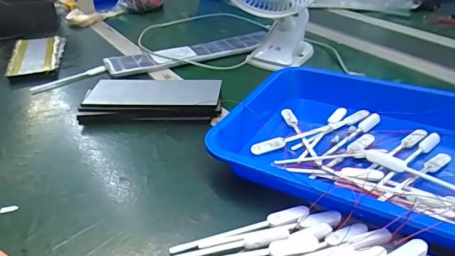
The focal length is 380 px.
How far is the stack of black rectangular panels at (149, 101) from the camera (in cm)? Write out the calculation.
Edge pixels: (80, 103), (220, 100)
True size ≈ 21.7 cm
Size in the image = √((220 − 80)² + (103 − 100)²) = 140 px
Distance from the camera = focal length × true size ÷ size in the image = 380 × 21.7 ÷ 140 = 58.9 cm
